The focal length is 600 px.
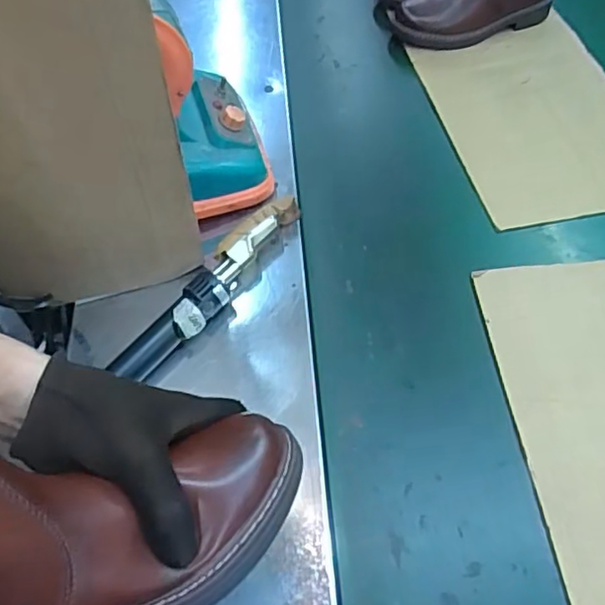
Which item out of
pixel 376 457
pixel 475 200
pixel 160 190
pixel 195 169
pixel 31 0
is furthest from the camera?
pixel 475 200

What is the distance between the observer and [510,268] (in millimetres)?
642

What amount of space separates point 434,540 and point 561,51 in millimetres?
707

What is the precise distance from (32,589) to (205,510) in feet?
0.282

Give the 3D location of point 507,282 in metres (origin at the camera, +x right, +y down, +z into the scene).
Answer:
(0.218, -0.023, 0.634)

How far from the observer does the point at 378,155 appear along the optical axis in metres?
0.738

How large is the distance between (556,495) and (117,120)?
46.7 cm

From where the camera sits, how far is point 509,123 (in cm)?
77.1

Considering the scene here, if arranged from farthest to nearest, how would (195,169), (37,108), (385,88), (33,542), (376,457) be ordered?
(385,88) → (195,169) → (376,457) → (37,108) → (33,542)

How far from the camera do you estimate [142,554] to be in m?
0.294

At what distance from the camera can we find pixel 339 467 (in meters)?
0.538

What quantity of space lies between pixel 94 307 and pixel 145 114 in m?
0.259

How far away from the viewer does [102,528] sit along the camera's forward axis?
11.31 inches

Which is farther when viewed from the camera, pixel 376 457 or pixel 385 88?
pixel 385 88

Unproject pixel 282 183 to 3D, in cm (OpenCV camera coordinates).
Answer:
(-2.2, -13.7, 67.1)

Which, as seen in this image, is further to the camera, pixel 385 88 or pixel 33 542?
pixel 385 88

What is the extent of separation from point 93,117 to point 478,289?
0.415 metres

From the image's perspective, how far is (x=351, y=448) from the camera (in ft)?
1.782

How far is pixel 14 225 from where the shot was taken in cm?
49.5

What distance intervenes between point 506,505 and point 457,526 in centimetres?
4.6

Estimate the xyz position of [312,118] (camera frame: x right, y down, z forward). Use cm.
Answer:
(1.4, -24.5, 77.1)

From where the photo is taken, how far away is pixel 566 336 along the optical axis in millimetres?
600

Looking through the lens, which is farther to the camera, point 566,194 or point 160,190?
point 566,194
